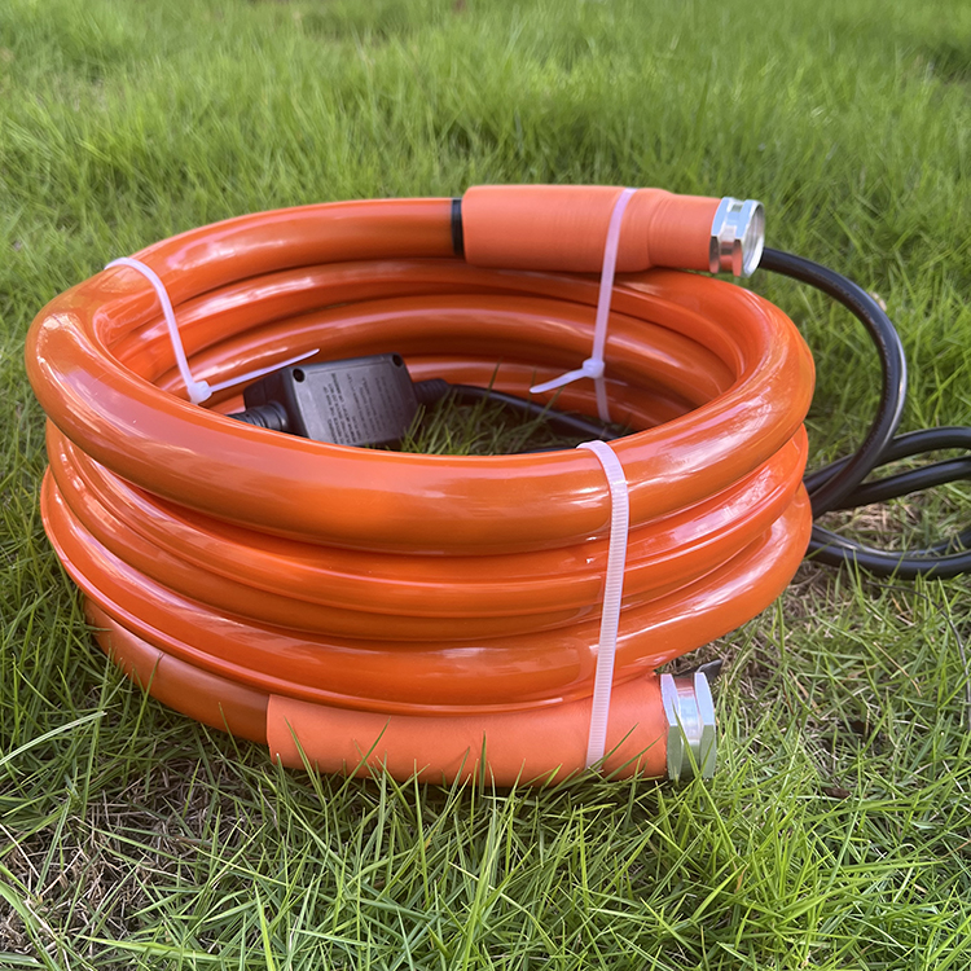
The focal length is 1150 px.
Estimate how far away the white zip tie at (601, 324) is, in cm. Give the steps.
Endpoints: (629, 187), (604, 421)
Real span ≈ 9.6 cm
Apparent span = √((629 − 604)² + (421 − 187)²) = 235 px
Distance = focal length × real span / apparent span = 1150 × 9.6 / 235 = 47.0 cm
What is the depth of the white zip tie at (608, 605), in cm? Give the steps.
Endpoints: (596, 441), (602, 758)
Real span ≈ 9.4 cm
Apparent span = √((602 − 596)² + (758 − 441)²) = 317 px
Distance = focal length × real span / apparent span = 1150 × 9.4 / 317 = 34.1 cm
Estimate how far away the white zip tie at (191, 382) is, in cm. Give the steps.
Endpoints: (104, 267), (297, 363)
Real span ≈ 8.3 cm
Apparent span = √((297 − 104)² + (363 − 267)²) = 216 px
Distance = focal length × real span / apparent span = 1150 × 8.3 / 216 = 44.2 cm
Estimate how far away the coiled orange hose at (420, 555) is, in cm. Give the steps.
Endpoints: (39, 491), (806, 491)
Real span ≈ 23.2 cm
Apparent span = 806 − 39 = 767 px
Distance = focal length × real span / apparent span = 1150 × 23.2 / 767 = 34.8 cm
